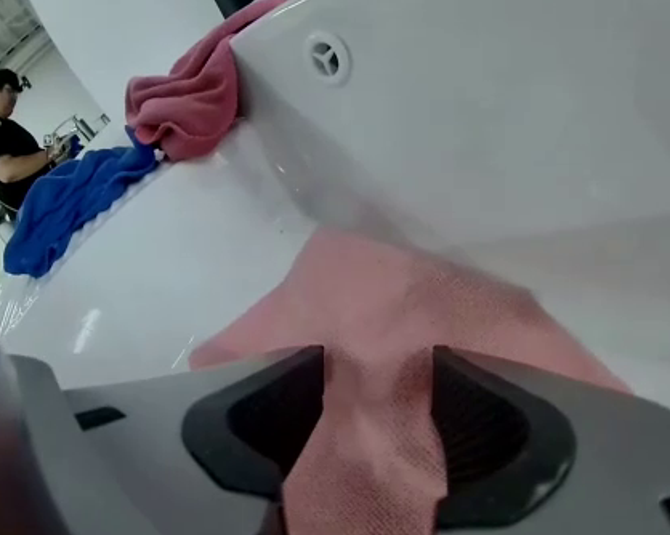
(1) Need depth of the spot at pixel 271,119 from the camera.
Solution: 5.6 inches.
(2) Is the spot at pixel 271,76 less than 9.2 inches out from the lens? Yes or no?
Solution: Yes.
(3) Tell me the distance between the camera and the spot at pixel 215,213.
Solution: 6.6 inches.
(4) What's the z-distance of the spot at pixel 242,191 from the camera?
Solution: 6.8 inches.
